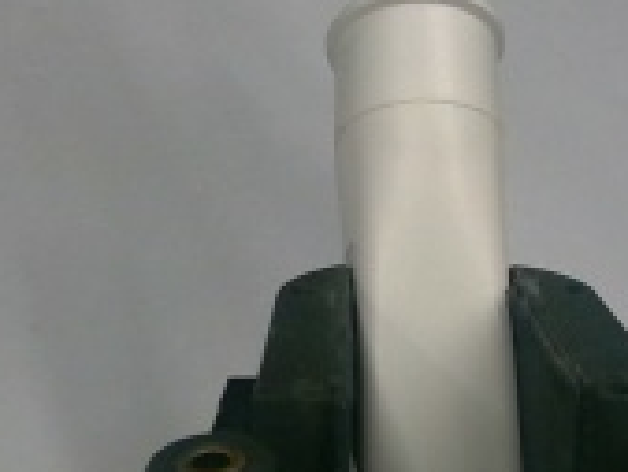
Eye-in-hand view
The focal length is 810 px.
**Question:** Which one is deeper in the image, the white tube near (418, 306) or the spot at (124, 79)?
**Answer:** The spot at (124, 79)

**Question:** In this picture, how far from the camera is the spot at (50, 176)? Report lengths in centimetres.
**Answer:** About 23.8 cm

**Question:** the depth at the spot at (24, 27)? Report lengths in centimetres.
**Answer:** About 28.8 cm

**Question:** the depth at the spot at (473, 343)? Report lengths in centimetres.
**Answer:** About 7.9 cm

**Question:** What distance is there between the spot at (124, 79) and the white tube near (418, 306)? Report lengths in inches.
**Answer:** About 8.4 in

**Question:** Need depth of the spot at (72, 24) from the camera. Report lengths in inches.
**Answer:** About 11.5 in

